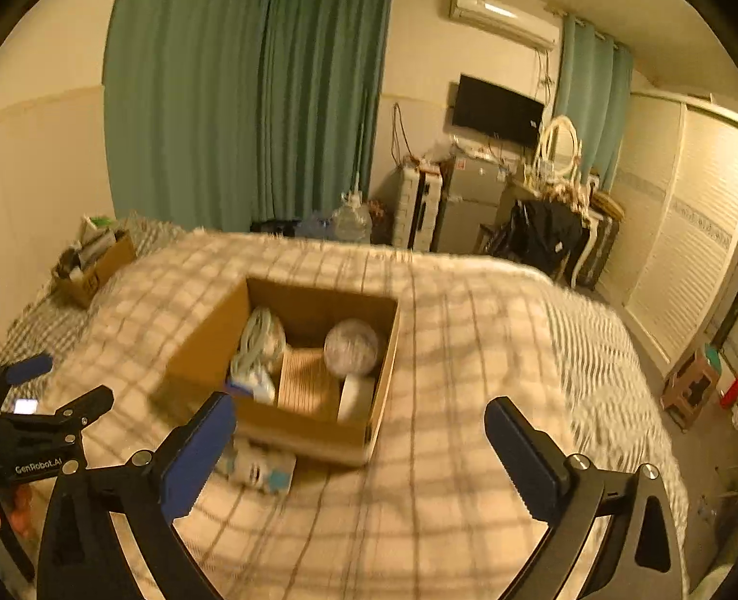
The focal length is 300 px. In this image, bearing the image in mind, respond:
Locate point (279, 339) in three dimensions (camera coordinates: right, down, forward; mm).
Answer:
(-124, 55, 401)

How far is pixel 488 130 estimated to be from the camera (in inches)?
75.64

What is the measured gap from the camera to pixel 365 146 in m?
2.13

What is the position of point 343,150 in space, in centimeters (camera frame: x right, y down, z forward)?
(-19.7, -119.5, 217.2)

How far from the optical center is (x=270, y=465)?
257 mm

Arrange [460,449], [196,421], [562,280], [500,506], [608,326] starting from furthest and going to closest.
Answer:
[562,280]
[608,326]
[460,449]
[500,506]
[196,421]

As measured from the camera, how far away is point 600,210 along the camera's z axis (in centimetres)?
192.4

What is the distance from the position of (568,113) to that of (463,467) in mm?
2784

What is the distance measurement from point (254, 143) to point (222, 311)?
218.9 cm

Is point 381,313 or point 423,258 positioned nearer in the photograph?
point 381,313

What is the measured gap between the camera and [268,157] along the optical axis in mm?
2122

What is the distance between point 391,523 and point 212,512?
17.7 centimetres

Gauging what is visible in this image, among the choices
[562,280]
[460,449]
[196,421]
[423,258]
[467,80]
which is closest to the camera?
[196,421]

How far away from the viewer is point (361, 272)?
1.906 feet

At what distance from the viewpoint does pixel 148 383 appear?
29.4 cm

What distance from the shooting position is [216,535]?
0.19 meters

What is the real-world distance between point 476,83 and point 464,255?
1366mm

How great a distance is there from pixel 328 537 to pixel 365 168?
2383 millimetres

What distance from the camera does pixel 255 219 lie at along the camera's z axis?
91.95 inches

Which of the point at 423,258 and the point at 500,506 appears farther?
the point at 423,258

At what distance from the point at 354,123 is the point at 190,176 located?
1.35 m

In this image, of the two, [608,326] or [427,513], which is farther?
[608,326]

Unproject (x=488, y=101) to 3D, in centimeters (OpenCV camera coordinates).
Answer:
(91.3, -151.5, 176.9)
